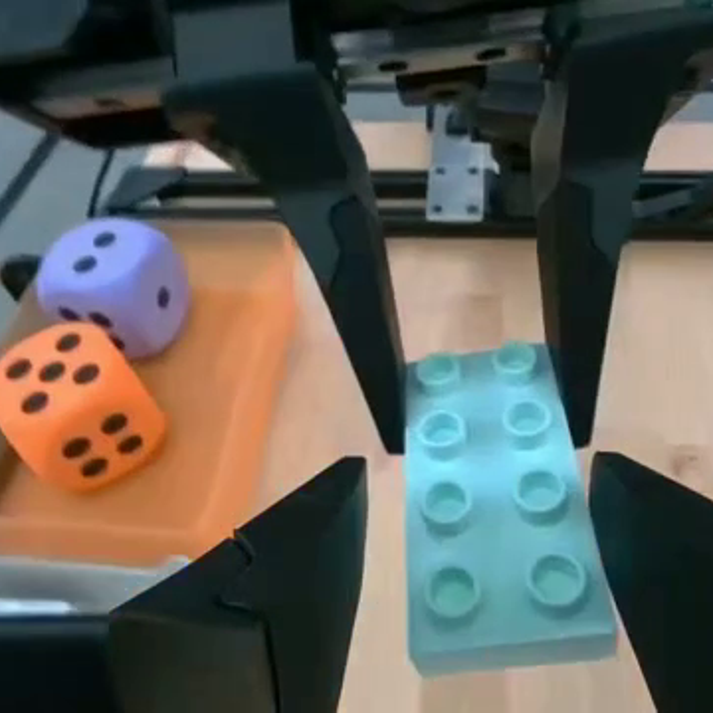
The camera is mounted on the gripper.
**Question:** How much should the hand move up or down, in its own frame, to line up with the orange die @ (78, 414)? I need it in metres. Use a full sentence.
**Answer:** The up/down offset of the orange die @ (78, 414) from the tool axis, in the tool frame, is 0.104 metres down.

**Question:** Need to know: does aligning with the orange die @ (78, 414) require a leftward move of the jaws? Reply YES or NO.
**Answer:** YES

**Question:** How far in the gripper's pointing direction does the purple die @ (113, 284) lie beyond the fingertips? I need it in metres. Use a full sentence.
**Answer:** The forward distance from the fingertips along the gripper's pointing direction to the purple die @ (113, 284) is 0.345 metres.

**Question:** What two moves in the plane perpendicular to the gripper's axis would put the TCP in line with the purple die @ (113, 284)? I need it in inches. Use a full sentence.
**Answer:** To line the gripper up with the purple die @ (113, 284) in its own frame, it should move 8.8 inches to the left and 1.8 inches down.

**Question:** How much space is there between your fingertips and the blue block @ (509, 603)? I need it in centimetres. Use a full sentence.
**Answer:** From the fingertips, the distance to the blue block @ (509, 603) comes to 2.1 centimetres.

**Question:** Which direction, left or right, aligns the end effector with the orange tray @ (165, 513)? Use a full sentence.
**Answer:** To reach the orange tray @ (165, 513), the hand has to go left.

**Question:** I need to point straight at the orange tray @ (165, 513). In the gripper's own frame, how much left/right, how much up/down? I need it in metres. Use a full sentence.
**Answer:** The alignment correction needed for the orange tray @ (165, 513) in the tool frame is 0.176 metres to the left and 0.182 metres down.

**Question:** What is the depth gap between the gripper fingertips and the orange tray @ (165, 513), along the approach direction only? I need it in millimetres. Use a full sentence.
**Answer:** Depth-wise, along the approach, the orange tray @ (165, 513) lies in front of the fingers by 265 millimetres.

